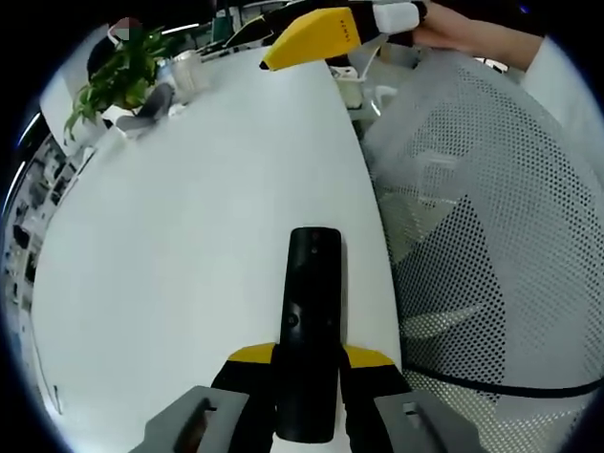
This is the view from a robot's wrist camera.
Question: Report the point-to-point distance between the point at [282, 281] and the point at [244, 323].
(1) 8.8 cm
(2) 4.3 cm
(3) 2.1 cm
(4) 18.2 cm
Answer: 2

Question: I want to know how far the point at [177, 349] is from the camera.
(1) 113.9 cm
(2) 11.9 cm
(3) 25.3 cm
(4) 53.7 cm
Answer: 2

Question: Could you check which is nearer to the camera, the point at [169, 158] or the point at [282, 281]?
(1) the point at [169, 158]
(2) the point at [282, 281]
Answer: 2

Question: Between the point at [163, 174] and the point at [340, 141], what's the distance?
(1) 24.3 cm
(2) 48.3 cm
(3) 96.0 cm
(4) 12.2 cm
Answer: 1

